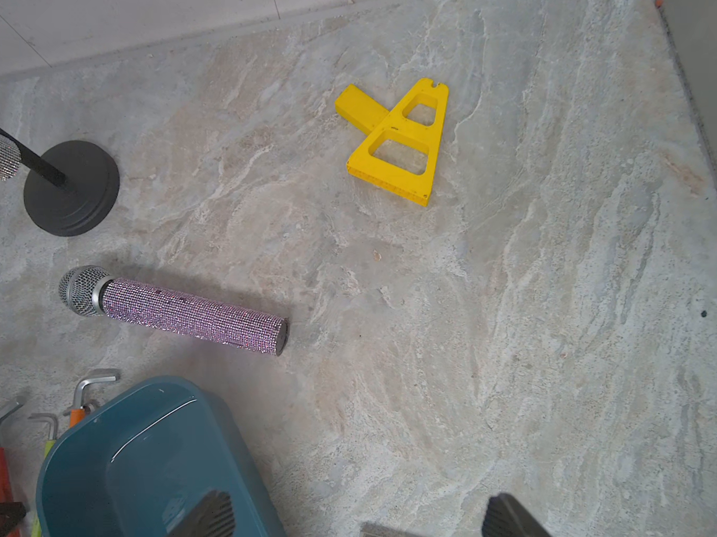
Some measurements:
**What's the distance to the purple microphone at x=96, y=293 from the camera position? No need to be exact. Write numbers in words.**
Thirty-nine centimetres

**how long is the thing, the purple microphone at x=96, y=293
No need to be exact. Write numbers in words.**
Twenty-six centimetres

